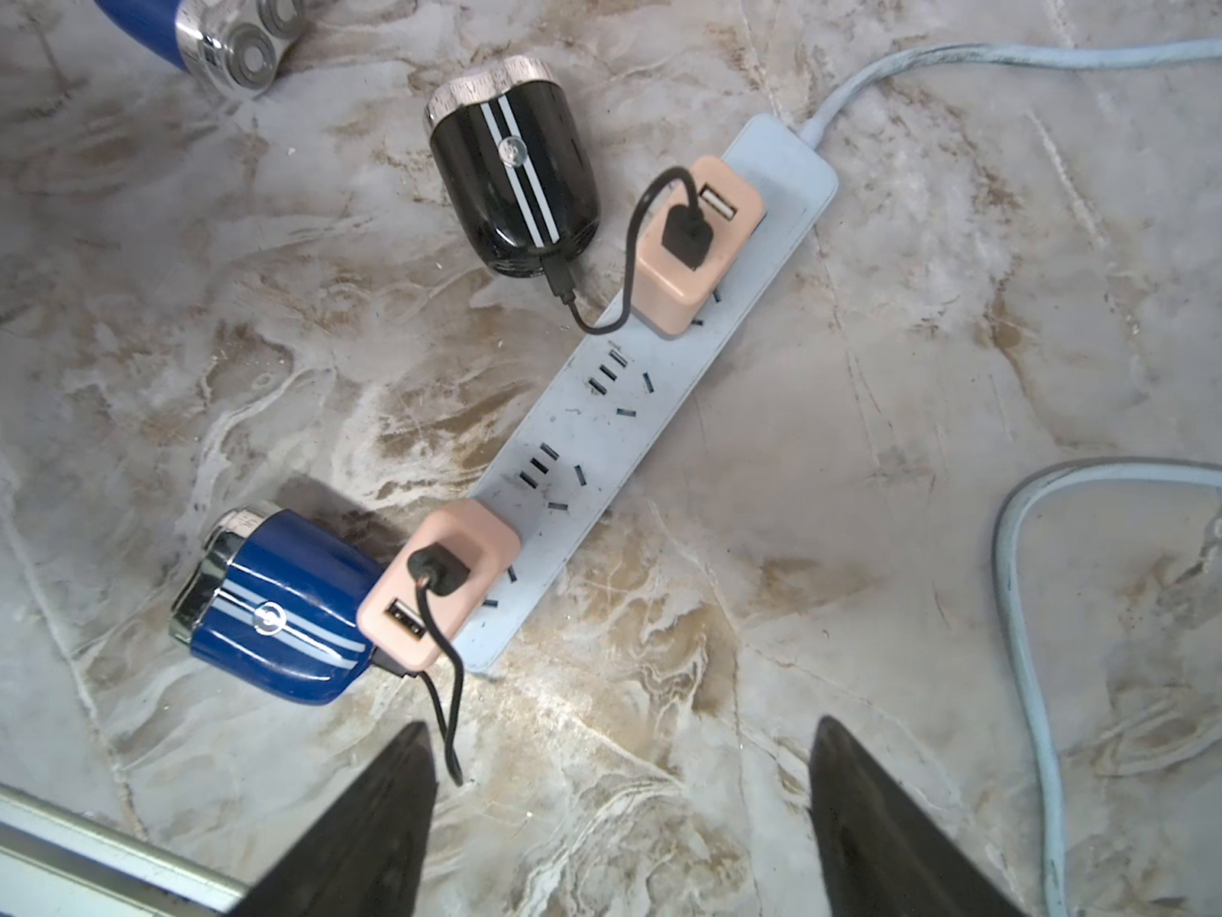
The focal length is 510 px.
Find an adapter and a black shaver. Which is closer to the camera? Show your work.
Adapter: at (677, 272), depth ~ 15.2 cm
Black shaver: at (509, 154), depth ~ 18.9 cm
Depths: 15.2 < 18.9
Closer to the camera: adapter
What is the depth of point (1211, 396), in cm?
23.8
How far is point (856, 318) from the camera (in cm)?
22.9
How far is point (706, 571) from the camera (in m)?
0.221
